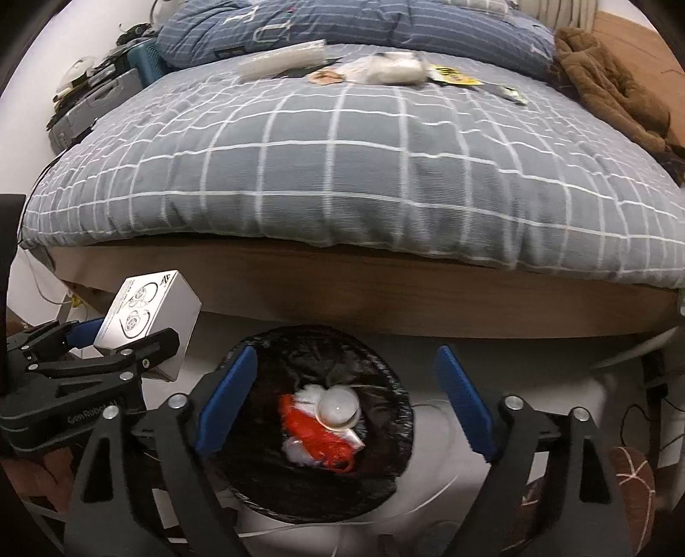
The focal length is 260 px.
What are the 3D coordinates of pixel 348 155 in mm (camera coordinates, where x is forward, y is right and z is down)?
(160, 0, -81)

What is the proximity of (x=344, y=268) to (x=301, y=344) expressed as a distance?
0.609 ft

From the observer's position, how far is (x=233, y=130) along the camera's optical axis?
0.174 m

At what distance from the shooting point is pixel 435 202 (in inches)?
6.48

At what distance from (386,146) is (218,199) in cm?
12.7

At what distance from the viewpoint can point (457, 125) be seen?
172 mm

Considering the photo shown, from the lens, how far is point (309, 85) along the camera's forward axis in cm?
23.5

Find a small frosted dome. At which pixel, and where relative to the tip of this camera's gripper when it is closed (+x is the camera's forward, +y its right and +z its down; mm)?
[338, 407], offset (273, -18, 176)

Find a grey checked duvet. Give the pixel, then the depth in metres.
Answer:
(343, 163), 0.160 metres

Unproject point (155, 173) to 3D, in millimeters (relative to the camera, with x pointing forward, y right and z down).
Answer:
(176, -174, -95)

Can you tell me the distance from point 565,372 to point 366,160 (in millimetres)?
761

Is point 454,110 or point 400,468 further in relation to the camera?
point 400,468

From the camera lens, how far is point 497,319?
297 mm

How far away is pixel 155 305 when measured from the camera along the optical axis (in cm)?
14.0

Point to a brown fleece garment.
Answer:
[608, 86]

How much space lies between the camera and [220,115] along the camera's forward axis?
0.640 ft

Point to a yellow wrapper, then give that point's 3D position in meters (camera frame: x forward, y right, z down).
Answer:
(454,77), at (0.272, 0.150, -0.287)

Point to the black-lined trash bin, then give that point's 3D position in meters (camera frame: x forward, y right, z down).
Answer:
(257, 484), at (0.268, -0.127, 0.284)

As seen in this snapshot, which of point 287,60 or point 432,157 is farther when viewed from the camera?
point 287,60

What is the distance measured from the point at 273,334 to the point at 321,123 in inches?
11.30

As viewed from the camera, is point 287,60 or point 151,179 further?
point 287,60

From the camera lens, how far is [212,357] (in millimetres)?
590
